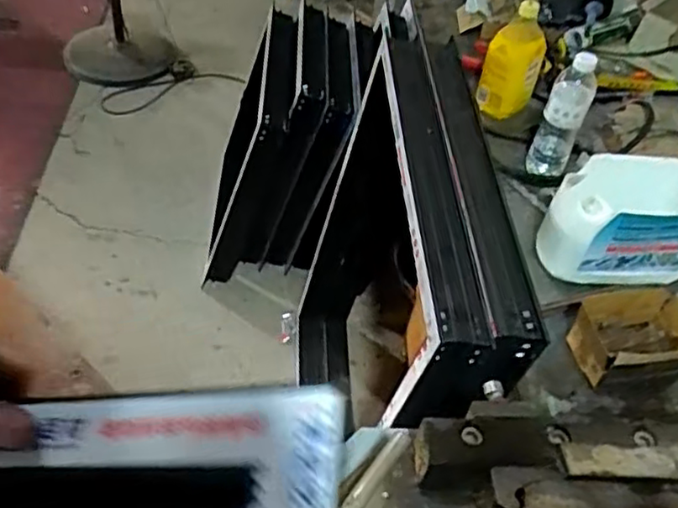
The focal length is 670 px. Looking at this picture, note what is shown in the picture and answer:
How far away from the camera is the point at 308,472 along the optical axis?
12.96 inches

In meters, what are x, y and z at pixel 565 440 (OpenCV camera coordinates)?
(0.197, 0.164, 0.601)

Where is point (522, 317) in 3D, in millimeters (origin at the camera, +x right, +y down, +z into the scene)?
(225, 79, 844)

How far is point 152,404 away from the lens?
0.378 metres

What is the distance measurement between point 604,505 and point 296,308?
152.1 cm

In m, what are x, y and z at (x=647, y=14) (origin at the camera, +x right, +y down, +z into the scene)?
(0.630, -0.490, 1.428)

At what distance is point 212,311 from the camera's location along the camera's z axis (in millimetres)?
2057

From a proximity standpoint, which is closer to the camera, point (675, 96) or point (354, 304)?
point (675, 96)

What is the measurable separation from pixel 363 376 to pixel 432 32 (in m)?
0.940

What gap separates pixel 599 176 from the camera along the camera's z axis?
977mm

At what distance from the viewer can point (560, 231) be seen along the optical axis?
97.4cm

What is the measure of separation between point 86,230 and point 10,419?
6.379ft

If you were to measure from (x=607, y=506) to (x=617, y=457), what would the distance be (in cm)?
4.5

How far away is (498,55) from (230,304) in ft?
3.740

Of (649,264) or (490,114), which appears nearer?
(649,264)

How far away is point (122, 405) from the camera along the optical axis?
1.257 ft

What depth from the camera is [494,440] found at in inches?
23.34

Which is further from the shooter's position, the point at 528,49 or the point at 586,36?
the point at 586,36

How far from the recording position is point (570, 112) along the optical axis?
1.091 m

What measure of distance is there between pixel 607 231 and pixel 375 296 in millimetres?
1155

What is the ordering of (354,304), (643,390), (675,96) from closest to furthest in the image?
(643,390), (675,96), (354,304)

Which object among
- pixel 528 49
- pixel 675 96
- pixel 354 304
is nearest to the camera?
pixel 528 49

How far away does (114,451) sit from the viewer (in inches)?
14.26
